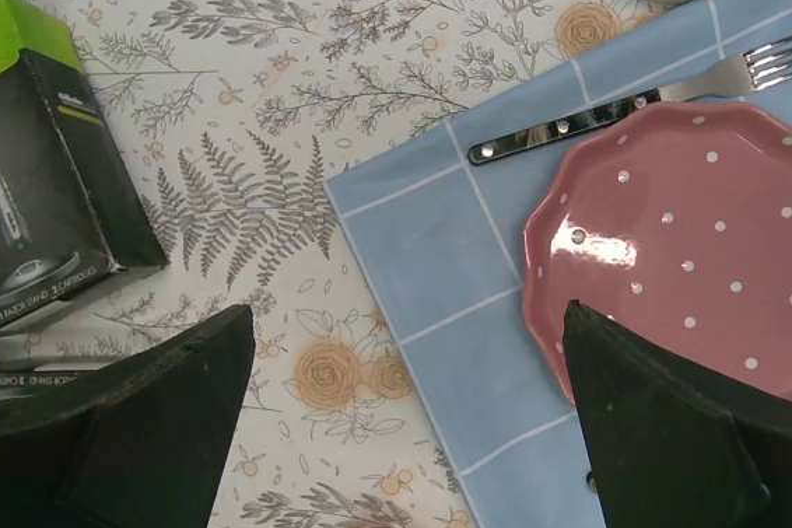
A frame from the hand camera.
State whether the floral cloth seen at column 265, row 45 lies to the right or left of the box seen at column 59, row 233 as seen in the image.

right

To bring the floral cloth seen at column 265, row 45 over to the box seen at column 59, row 233, does the robot need to move it down or up in the image?

down

Is it true that advancing the gripper 10 cm would make its fingertips overshoot the floral cloth seen at column 265, row 45? Yes or no?

No

